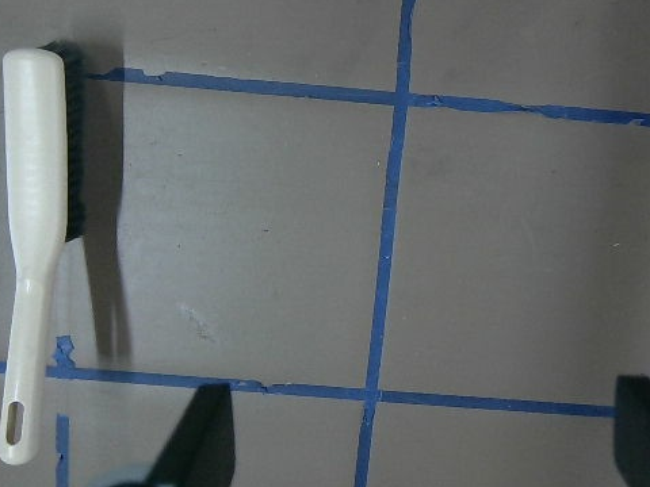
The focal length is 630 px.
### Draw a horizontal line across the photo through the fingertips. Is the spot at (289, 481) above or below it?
below

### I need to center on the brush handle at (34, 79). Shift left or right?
left

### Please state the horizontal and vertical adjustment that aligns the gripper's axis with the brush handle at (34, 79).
left: 23.2 cm, up: 8.7 cm

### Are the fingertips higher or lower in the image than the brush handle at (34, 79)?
lower

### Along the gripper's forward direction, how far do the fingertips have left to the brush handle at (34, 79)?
25.8 cm

